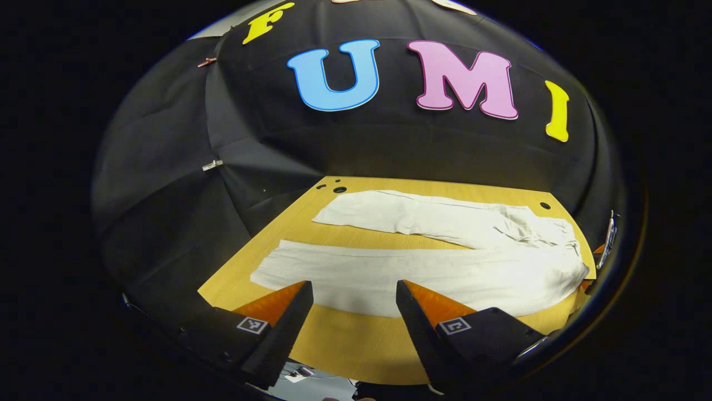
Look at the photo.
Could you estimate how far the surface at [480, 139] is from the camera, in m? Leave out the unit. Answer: 0.443
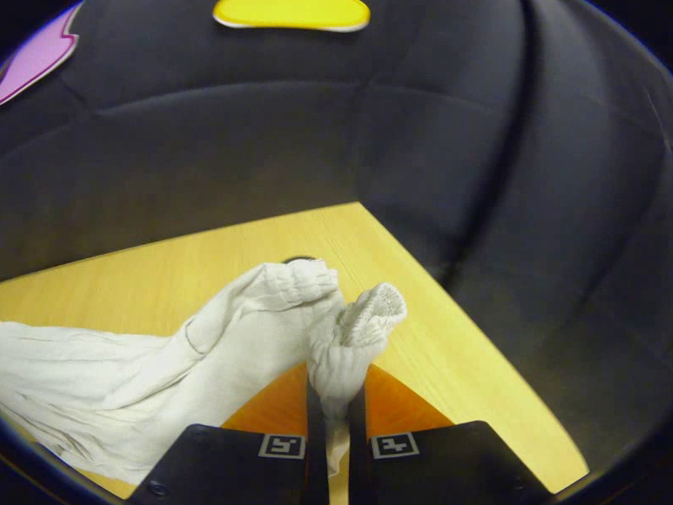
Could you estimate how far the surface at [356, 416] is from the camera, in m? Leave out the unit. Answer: 0.084
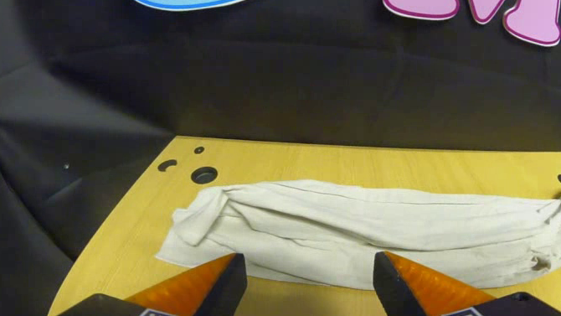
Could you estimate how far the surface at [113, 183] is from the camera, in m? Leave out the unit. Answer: 0.641
